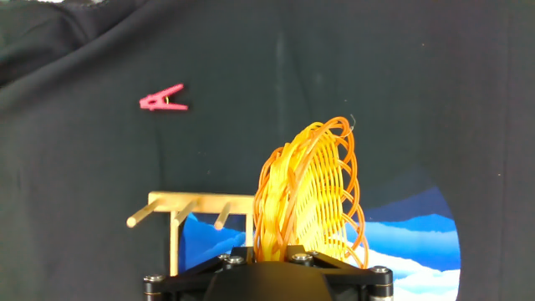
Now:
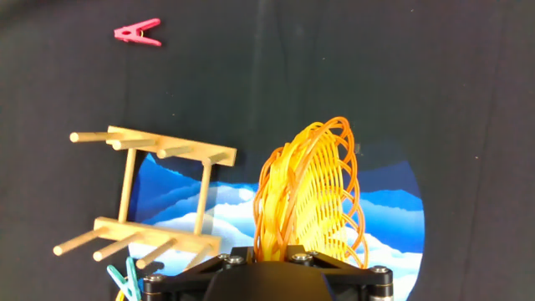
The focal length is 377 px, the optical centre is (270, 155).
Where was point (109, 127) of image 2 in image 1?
[150, 194]
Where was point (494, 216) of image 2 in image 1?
[521, 227]
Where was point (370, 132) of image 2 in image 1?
[398, 164]
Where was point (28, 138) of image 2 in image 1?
[69, 214]
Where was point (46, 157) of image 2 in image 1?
[90, 230]
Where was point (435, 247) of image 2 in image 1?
[472, 263]
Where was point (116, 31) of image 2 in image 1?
[142, 101]
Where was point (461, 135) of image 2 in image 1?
[483, 156]
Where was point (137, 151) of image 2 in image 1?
[179, 213]
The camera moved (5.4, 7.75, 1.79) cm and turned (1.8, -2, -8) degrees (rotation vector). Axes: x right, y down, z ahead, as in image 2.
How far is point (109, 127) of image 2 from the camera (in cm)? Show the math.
In image 1: (150, 194)
Lens distortion: small
With the camera's turn undone = (150, 194) rotated by (-1.8, 2, 8) degrees = (159, 189)
Shift in y = 189 − 127 = 62 px
Pixels from centre = 189 − 155 = 34 px
Depth = (focal length × move down − pixels from centre × move ahead) ÷ shift = (377 × 7.75 − 34 × 1.79) ÷ 62 = (2921.75 − 60.86) ÷ 62 = 2860.89 ÷ 62 = 46.1 cm
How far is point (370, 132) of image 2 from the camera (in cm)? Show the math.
In image 1: (398, 164)
Lens distortion: small
With the camera's turn undone = (398, 164) rotated by (-1.8, 2, 8) degrees = (410, 195)
Shift in y = 195 − 132 = 63 px
Pixels from centre = 195 − 155 = 40 px
Depth = (focal length × move down − pixels from centre × move ahead) ÷ shift = (377 × 7.75 − 40 × 1.79) ÷ 63 = (2921.75 − 71.6) ÷ 63 = 2850.15 ÷ 63 = 45.2 cm
